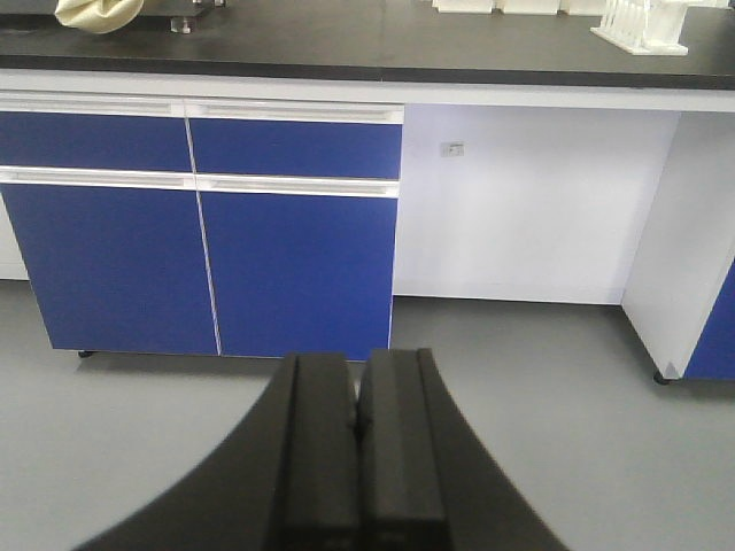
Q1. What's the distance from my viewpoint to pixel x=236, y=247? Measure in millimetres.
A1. 1138 millimetres

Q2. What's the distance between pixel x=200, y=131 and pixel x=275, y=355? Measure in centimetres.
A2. 52.9 centimetres

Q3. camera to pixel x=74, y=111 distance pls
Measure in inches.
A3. 39.8 inches

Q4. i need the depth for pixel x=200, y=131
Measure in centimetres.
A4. 101.8 centimetres

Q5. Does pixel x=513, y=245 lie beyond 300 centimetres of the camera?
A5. No

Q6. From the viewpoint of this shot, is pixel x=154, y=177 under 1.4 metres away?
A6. Yes

